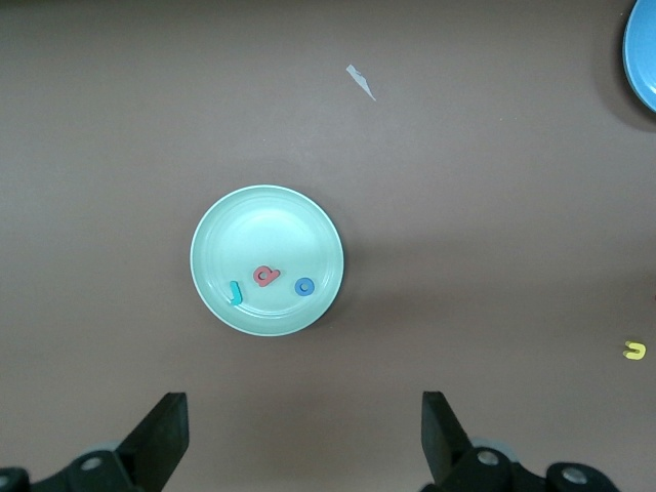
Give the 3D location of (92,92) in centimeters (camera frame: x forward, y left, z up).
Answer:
(50.8, 30.8, 20.4)

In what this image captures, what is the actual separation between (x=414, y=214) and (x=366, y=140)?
0.376 feet

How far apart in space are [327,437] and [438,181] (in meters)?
0.392

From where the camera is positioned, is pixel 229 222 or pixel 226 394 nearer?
pixel 229 222

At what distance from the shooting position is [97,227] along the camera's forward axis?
0.534 meters

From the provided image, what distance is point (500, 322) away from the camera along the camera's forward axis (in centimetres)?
54.3

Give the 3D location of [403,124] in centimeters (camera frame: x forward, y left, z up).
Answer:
(50.7, -9.2, 16.1)

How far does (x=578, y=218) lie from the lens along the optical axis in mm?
520

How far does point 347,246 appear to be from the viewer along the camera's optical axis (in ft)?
1.744

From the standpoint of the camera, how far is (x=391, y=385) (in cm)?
56.0

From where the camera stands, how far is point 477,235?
1.725 feet

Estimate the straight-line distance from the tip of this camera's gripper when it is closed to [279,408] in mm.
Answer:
441

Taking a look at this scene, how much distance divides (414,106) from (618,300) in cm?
38.2

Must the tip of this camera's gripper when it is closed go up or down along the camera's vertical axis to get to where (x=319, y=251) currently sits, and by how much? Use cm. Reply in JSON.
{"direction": "up", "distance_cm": 6.1}

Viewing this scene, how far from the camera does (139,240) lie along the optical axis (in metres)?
0.536

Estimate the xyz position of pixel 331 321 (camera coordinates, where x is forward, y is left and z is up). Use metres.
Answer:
(0.548, -0.001, -0.098)

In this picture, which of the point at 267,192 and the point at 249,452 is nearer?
the point at 267,192

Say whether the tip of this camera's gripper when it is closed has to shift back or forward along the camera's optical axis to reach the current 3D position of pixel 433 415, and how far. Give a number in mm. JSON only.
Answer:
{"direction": "back", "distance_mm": 32}

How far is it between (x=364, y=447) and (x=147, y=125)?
537mm

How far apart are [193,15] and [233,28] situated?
0.052 metres

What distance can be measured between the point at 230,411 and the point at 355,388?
18.4 cm

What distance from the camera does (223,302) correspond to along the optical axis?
532 mm

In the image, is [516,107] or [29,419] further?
[29,419]

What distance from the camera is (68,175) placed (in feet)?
1.721

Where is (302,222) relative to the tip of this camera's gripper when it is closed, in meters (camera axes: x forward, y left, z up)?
(0.359, 0.027, 0.098)
